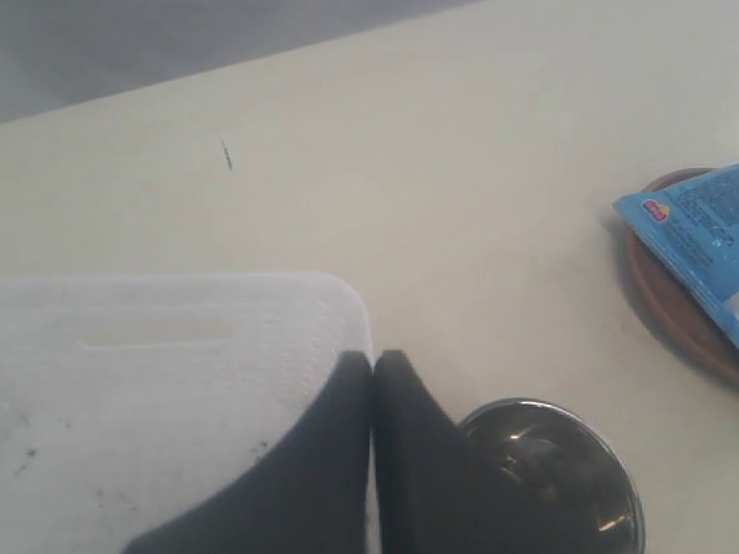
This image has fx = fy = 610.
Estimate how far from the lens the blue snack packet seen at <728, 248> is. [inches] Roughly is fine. Relative to the camera, the blue snack packet seen at <728, 248> sits at a depth of 12 in.
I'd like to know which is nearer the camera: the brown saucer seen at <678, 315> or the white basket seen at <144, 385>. Out of the brown saucer seen at <678, 315> and the white basket seen at <144, 385>, closest to the camera is the white basket.
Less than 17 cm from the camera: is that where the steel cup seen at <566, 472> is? no
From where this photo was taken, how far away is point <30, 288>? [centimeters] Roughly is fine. The distance from the camera to point <30, 288> is 20 cm.
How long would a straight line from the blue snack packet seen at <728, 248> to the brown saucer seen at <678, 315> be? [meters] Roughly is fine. The straight-line distance between the blue snack packet seen at <728, 248> and the brown saucer seen at <678, 315> is 0.04 m.
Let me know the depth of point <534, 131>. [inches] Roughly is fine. The range from the camera to point <534, 131> is 16 in.
